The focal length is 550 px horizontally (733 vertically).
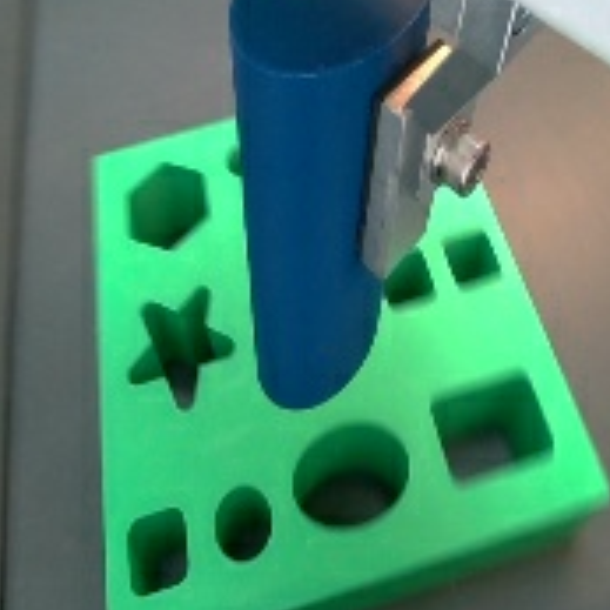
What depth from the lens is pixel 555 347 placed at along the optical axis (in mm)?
341

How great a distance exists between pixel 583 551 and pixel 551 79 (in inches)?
11.04

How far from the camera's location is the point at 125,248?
0.321 meters

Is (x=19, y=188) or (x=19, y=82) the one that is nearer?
(x=19, y=188)

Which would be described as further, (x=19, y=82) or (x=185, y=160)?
(x=19, y=82)

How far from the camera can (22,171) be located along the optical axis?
418mm

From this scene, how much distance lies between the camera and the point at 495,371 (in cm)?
28.1

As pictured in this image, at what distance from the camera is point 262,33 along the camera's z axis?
11.4cm

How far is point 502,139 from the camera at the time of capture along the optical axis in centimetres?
41.4

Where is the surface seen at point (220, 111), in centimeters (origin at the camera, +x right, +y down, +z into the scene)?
(-6.8, -11.6, 43.7)

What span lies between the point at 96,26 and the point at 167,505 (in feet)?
1.205

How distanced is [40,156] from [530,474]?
381mm

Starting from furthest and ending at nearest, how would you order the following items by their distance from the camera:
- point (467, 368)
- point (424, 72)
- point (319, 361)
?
1. point (467, 368)
2. point (319, 361)
3. point (424, 72)

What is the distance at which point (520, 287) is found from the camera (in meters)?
0.301

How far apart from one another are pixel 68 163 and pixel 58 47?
0.368 ft

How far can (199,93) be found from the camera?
1.466 feet

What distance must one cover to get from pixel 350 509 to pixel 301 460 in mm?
48

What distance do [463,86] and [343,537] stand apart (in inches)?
7.00

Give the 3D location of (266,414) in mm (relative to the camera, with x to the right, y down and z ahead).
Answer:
(-19, 41, 276)

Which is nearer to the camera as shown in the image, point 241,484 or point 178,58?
point 241,484

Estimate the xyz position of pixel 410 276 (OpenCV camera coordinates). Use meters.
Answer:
(0.062, -0.013, 0.327)

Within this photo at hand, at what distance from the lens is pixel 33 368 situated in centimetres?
34.7

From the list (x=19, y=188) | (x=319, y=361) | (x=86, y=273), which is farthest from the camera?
(x=19, y=188)
